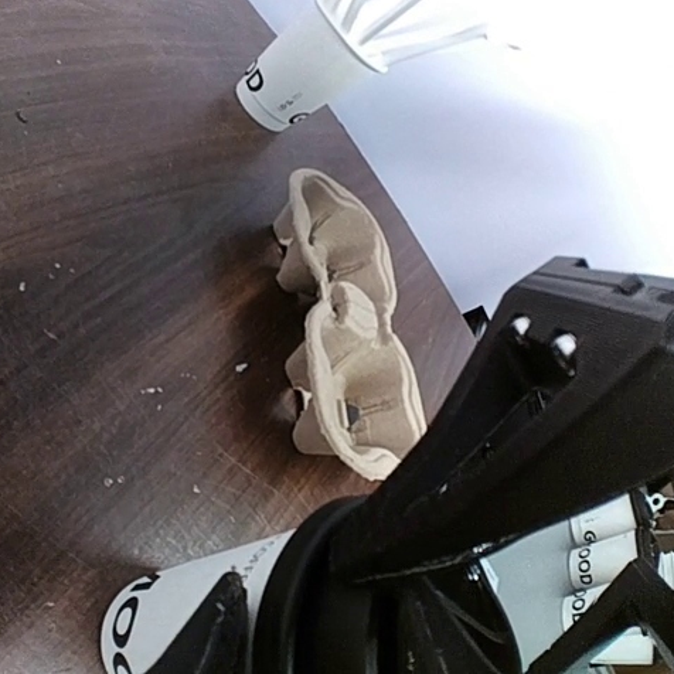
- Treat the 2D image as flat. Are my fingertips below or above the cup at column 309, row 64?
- below
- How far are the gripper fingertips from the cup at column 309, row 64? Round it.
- 36 cm
